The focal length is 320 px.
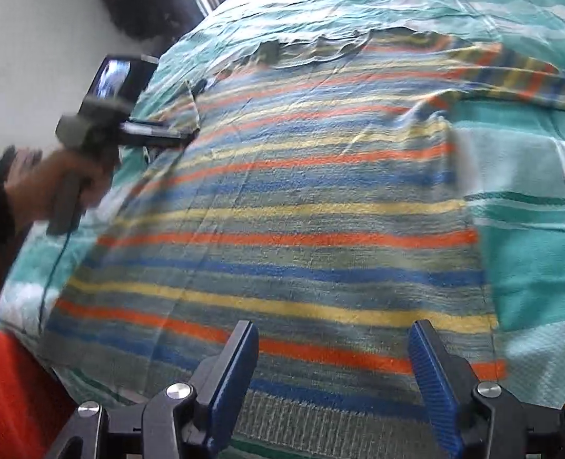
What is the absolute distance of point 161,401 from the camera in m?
0.072

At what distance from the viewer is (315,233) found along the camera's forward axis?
0.704 feet

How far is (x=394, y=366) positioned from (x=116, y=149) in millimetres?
323

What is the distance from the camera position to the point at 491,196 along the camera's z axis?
175mm

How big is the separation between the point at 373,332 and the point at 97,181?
1.045ft

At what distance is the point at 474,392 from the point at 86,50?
247.6cm

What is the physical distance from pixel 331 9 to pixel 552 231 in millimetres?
614

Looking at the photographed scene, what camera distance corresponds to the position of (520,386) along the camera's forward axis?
108mm

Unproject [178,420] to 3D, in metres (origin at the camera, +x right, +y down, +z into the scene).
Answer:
(-0.028, 0.047, 0.069)

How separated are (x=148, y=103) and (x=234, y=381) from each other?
59.9 centimetres

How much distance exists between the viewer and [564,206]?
14.7cm

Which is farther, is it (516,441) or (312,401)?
(312,401)

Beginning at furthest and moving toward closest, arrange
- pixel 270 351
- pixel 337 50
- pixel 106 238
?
pixel 337 50
pixel 106 238
pixel 270 351

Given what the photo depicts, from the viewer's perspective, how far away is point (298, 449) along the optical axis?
0.452 ft

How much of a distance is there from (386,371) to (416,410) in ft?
0.083

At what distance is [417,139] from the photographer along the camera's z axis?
0.751 ft

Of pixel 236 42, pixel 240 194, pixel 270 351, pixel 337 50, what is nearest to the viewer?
pixel 270 351

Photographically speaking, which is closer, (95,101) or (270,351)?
(270,351)

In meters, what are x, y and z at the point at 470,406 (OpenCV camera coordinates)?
(0.045, 0.044, 0.062)

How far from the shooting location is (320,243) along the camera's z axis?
0.683 ft

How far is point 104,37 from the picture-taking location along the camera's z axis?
176.1cm

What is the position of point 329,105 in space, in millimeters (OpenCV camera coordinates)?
(45, -128, 314)
